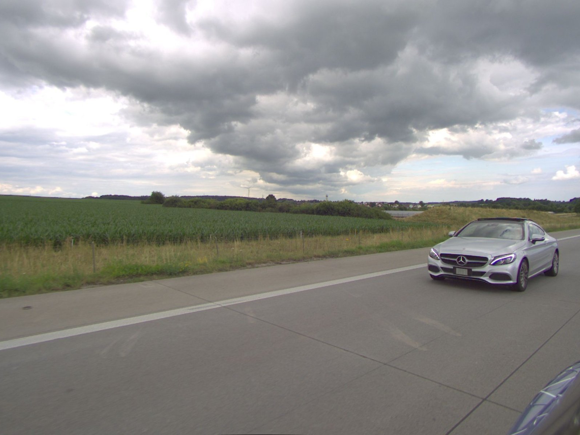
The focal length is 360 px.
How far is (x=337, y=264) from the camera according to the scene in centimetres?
1072

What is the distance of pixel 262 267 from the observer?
995cm

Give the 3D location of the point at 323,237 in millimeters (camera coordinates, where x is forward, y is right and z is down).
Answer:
(32445, 2924, 1747)

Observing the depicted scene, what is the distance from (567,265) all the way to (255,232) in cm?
2173

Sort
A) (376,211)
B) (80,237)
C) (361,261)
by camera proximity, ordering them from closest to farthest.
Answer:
(361,261) → (80,237) → (376,211)

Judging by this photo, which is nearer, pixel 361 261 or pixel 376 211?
pixel 361 261

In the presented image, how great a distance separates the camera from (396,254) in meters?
13.8

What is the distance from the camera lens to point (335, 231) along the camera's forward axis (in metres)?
37.3

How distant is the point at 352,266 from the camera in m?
10.3

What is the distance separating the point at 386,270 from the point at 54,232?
760 inches

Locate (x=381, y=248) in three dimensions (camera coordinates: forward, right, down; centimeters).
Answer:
(1520, 374, 124)

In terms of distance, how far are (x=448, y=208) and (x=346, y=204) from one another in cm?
1983

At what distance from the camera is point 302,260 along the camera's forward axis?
1167 cm

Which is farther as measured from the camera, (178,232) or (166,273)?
(178,232)

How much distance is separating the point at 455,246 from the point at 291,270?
12.7 feet

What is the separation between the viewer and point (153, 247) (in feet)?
71.1

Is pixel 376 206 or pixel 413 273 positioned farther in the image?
pixel 376 206

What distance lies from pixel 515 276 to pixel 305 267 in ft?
15.9

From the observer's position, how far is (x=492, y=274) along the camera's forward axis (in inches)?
296

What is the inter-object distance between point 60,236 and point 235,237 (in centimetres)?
1230

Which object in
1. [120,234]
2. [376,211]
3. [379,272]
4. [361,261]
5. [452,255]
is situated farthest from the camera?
[376,211]

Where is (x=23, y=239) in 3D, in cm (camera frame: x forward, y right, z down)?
(1844, -1442, 112)

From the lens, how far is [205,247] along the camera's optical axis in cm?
2365
